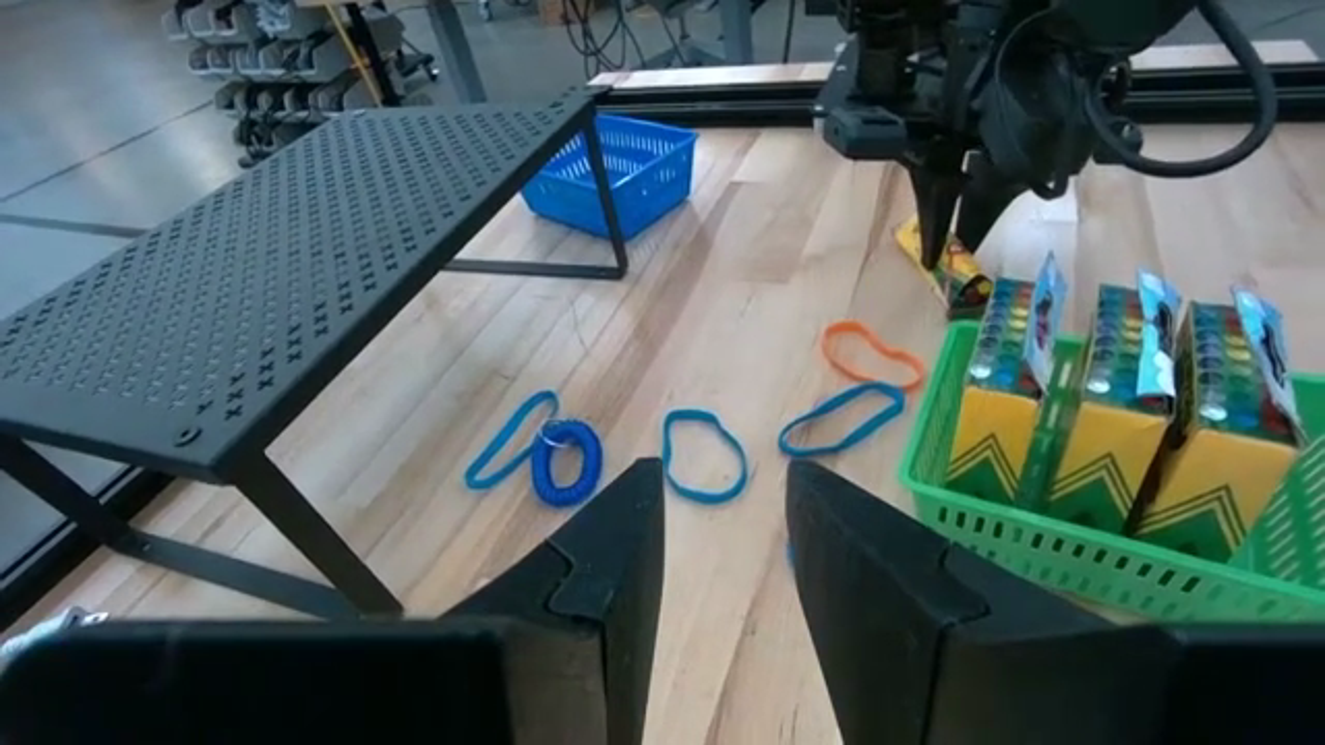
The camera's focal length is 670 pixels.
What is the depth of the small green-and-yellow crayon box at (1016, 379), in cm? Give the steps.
Real size: about 2.8 cm
Edges: (967, 373), (1047, 383)
Size in the image = sqrt((1047 - 967)^2 + (383 - 373)^2) = 81 px
Distance from the camera = focal length * real size / size in the image = 670 * 2.8 / 81 = 23.2 cm
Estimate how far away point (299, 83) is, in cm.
273.0
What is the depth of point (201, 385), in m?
0.264
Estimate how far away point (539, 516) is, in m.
0.361
